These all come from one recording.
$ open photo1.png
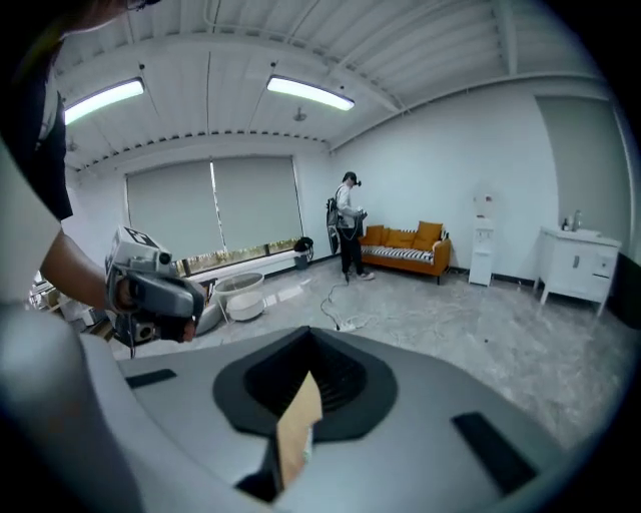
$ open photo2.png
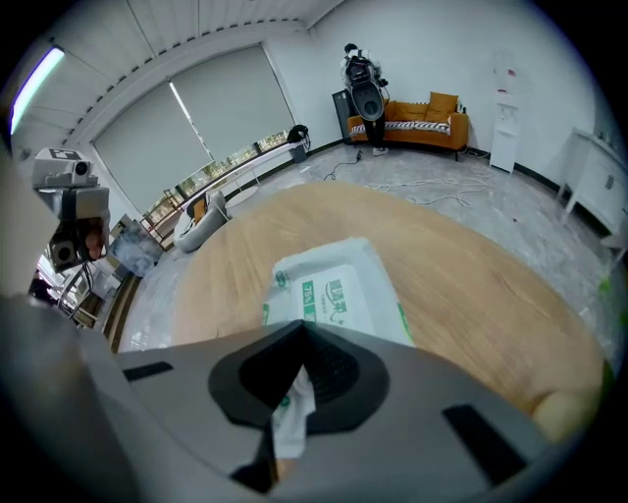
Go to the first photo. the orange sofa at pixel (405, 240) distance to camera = 2.4 m
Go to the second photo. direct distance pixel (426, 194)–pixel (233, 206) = 1.8 m
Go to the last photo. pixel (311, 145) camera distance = 2.8 m
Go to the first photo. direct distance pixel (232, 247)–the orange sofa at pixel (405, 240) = 3.3 m
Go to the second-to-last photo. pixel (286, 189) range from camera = 3.3 m
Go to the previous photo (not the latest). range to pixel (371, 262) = 2.7 m
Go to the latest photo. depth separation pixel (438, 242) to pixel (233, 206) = 1.3 m
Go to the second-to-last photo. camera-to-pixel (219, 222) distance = 2.6 m
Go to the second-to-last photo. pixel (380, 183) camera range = 2.7 m
